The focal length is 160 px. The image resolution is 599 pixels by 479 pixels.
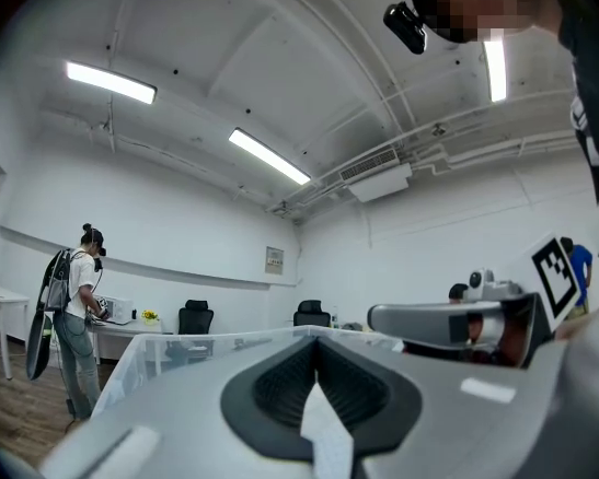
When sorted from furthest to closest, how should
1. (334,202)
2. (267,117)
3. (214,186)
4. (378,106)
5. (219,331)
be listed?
(334,202)
(214,186)
(219,331)
(267,117)
(378,106)

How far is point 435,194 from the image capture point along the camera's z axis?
2.197m

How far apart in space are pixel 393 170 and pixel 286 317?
3.385 meters

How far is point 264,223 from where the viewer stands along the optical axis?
350.3cm

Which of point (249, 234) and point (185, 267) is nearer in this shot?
point (185, 267)

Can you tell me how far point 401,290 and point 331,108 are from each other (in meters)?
2.806

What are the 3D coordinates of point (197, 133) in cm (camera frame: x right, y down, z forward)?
(-151.7, -158.5, 206.5)

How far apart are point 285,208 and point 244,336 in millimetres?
3030

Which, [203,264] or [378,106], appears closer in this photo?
[378,106]

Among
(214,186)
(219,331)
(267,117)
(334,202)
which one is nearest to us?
(267,117)

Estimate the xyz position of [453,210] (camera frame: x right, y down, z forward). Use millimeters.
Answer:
(2354, -503, 1934)

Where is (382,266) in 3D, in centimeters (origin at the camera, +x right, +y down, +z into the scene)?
(138.4, 43.5, 251.5)

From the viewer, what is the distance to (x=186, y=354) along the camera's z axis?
0.346 meters

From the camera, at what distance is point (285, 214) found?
12.558ft

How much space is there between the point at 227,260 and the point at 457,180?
13.548ft

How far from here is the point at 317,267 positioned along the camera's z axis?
343.9 cm

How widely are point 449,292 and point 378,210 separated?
2146 millimetres

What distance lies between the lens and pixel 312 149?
8.294ft

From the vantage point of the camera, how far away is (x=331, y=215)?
3.567 m

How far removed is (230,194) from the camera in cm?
309.9

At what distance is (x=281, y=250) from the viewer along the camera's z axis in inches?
143.58

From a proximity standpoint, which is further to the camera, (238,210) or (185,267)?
(238,210)

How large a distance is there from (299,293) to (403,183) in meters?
2.968
